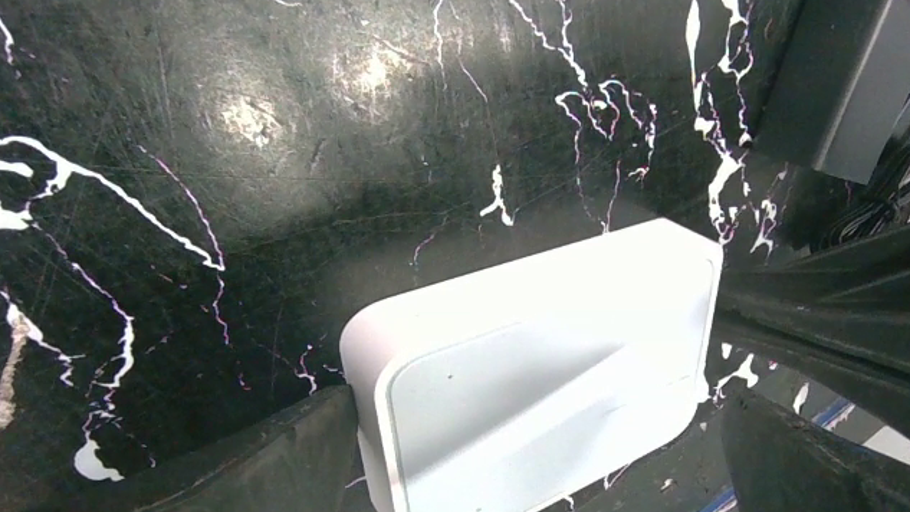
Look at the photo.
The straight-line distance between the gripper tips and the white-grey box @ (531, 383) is 0.5 centimeters.
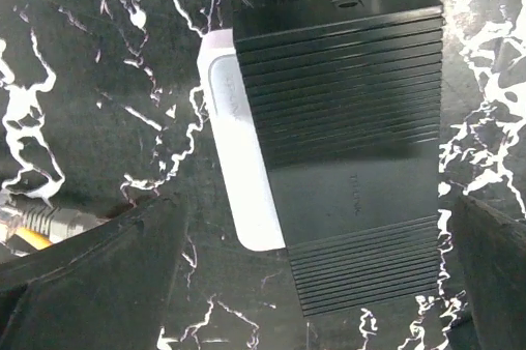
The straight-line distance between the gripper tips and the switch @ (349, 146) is 2.5 centimeters.
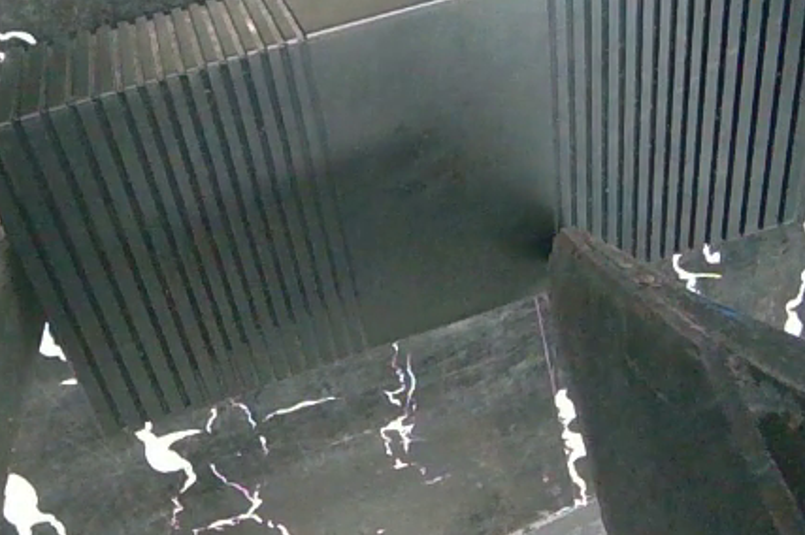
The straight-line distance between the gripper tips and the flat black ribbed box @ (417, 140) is 3.2 centimeters.
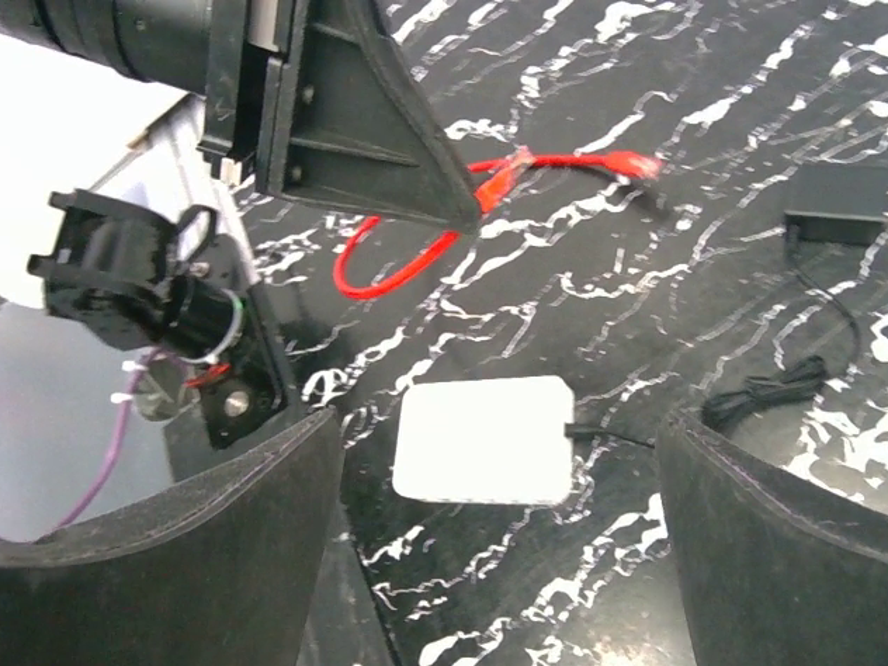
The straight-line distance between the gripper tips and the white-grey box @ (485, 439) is 20.6 centimeters.
